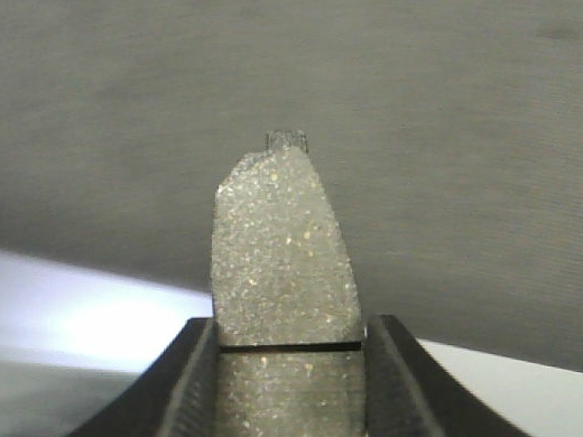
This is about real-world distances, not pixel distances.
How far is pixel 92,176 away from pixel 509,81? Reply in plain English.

Roughly 23.4 cm.

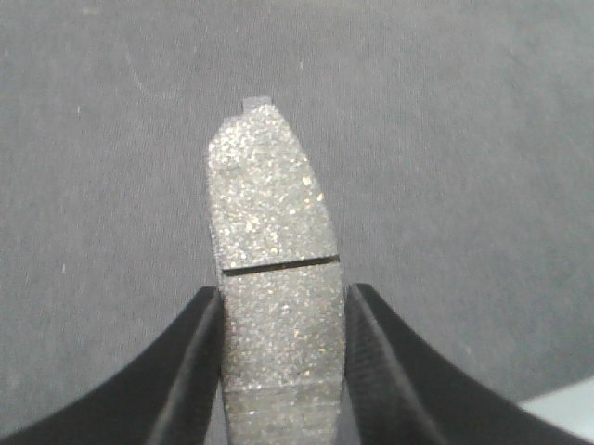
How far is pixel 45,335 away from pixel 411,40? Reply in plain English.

Roughly 36.6 cm.

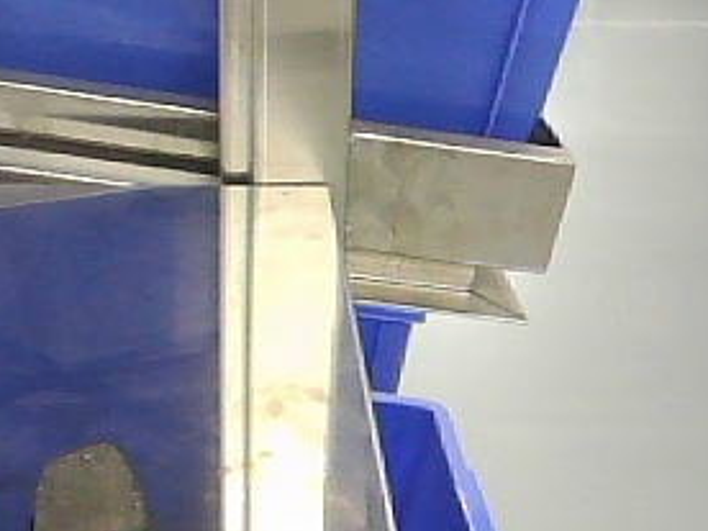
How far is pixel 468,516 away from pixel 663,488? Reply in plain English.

Roughly 84.4 cm.

